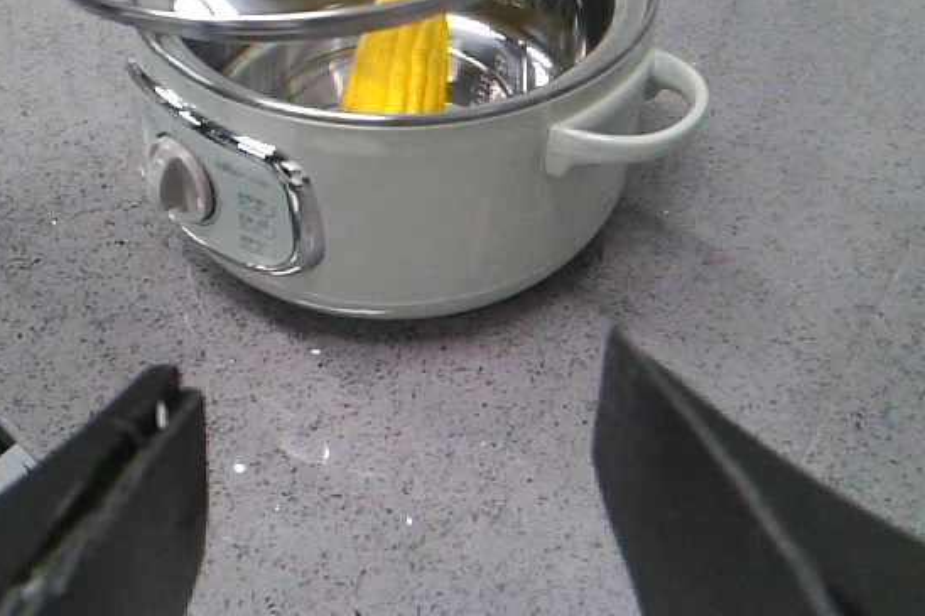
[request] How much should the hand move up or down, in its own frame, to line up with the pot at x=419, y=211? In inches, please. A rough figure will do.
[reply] 2 inches down
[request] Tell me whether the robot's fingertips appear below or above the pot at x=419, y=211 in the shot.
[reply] below
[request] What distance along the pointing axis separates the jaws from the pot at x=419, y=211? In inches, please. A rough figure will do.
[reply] roughly 8 inches
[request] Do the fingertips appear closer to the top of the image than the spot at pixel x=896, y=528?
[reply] yes
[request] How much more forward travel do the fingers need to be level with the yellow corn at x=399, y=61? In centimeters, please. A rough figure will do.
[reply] roughly 29 centimeters
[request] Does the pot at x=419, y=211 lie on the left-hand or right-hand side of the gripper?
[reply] right
